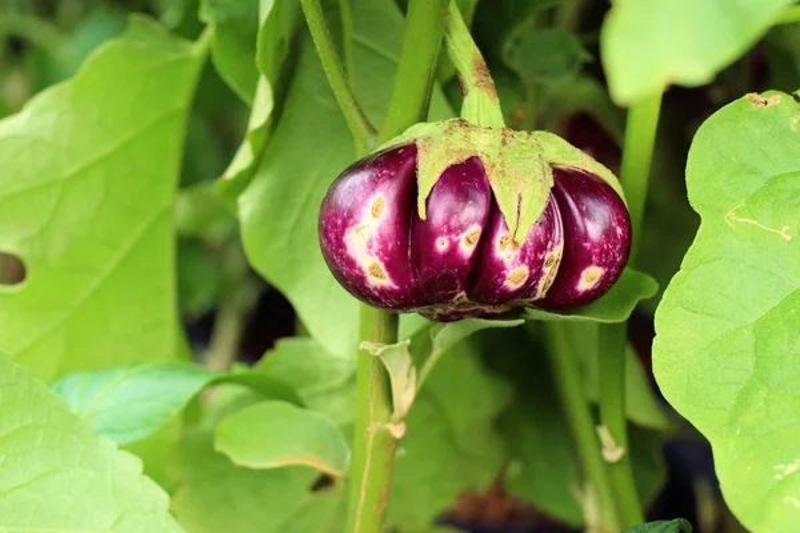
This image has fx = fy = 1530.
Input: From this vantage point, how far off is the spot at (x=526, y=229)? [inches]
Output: 15 inches
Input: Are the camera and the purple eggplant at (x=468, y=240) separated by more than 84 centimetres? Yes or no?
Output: no
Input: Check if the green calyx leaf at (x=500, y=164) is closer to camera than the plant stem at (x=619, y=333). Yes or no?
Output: yes
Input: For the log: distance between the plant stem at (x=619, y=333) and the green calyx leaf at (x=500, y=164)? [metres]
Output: 0.10 metres
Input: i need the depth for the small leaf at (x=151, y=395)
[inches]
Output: 19 inches
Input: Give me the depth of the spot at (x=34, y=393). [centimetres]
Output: 43 centimetres
